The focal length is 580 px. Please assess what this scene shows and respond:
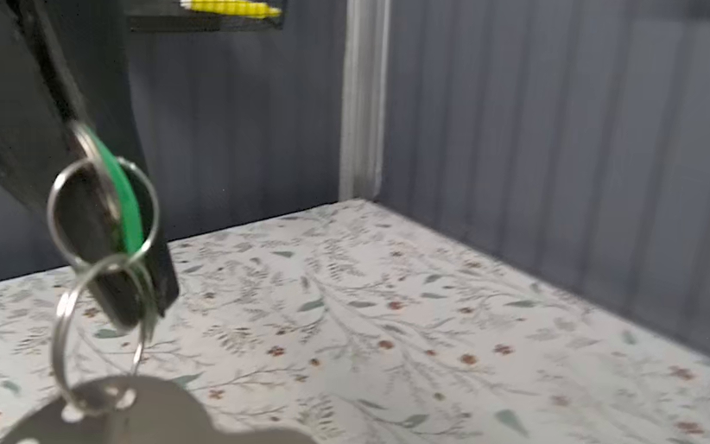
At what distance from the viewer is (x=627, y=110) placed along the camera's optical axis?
2.126 ft

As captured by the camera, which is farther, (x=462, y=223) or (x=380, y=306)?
(x=462, y=223)

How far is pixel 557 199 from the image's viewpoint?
28.86 inches

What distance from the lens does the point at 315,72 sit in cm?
89.3

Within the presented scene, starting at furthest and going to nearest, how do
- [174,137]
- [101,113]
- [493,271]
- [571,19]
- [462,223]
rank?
[462,223] → [174,137] → [493,271] → [571,19] → [101,113]

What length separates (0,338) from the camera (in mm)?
528

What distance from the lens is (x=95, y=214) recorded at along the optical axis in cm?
9.5

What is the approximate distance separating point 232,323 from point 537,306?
1.065 feet

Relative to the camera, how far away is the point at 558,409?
0.503 metres

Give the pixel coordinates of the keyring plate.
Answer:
[159, 440]

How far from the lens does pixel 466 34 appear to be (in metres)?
0.788

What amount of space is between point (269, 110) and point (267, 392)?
47.7 centimetres

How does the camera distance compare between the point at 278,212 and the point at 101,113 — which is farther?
the point at 278,212

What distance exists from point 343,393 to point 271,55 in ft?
1.675

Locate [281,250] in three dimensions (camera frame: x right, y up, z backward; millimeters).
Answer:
(-102, -34, -750)

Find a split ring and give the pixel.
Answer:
(60, 332)

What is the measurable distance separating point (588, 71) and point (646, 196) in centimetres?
13.8

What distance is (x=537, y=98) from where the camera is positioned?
727mm

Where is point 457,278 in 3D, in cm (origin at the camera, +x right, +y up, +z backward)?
(11.2, -6.1, -70.3)
